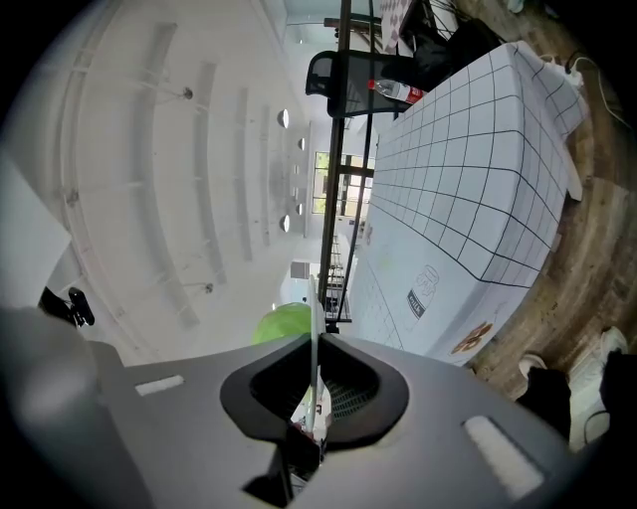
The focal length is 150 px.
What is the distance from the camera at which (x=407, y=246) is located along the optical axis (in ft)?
1.435

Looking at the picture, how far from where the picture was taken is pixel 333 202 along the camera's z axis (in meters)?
0.984

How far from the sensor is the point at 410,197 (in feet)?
1.385

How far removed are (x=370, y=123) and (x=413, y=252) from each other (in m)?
0.938

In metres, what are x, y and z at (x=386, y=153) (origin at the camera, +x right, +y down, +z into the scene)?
(0.319, -0.492, 0.600)

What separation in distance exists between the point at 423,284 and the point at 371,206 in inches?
23.52

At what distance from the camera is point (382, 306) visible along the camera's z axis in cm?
57.1

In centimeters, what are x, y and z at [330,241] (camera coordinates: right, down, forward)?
(8.5, -11.6, 110.8)

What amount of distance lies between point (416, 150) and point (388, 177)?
0.721ft

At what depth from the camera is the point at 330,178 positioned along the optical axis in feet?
2.997

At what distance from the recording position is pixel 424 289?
33.3cm

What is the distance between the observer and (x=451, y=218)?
0.257 metres

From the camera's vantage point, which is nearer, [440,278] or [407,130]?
[440,278]

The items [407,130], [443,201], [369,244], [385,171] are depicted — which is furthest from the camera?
[369,244]

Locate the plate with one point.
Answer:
[314, 318]

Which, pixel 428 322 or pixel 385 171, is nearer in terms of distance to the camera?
pixel 428 322

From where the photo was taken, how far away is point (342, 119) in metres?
0.748

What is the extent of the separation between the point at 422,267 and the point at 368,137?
3.067 ft

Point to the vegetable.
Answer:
[284, 324]
